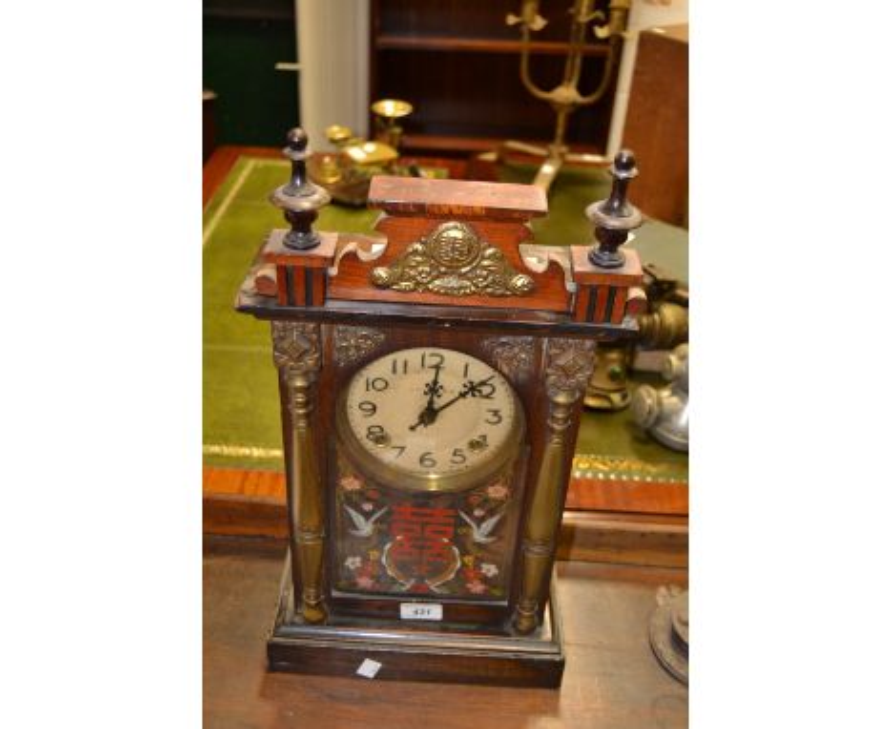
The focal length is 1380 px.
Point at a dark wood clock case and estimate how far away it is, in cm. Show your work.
Position in the image: (443, 306)
Opposite edges: (416, 676), (436, 180)
Apparent size = sqrt((436 - 416)**2 + (676 - 180)**2) = 496 px
True size ~ 41.1 cm
Distance from the camera = focal length * true size / apparent size = 1380 * 41.1 / 496 = 114.4 cm
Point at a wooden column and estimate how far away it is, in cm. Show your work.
Position in the image: (300, 458)
Opposite edges: (292, 321), (311, 619)
Apparent size = sqrt((311 - 292)**2 + (619 - 321)**2) = 299 px
True size ~ 26.0 cm
Distance from the camera = focal length * true size / apparent size = 1380 * 26.0 / 299 = 120.0 cm
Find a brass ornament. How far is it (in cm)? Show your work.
Position in the image: (453, 266)
Opposite edges: (373, 270), (533, 281)
Apparent size = sqrt((533 - 373)**2 + (281 - 270)**2) = 160 px
True size ~ 12.8 cm
Distance from the camera = focal length * true size / apparent size = 1380 * 12.8 / 160 = 110.4 cm
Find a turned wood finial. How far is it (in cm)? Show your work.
Position in the image: (300, 195)
Opposite edges: (296, 126), (302, 249)
Apparent size = sqrt((302 - 296)**2 + (249 - 126)**2) = 123 px
True size ~ 9.5 cm
Distance from the camera = focal length * true size / apparent size = 1380 * 9.5 / 123 = 106.6 cm
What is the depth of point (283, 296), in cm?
110.7
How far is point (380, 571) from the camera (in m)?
1.298
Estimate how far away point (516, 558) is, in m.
1.279
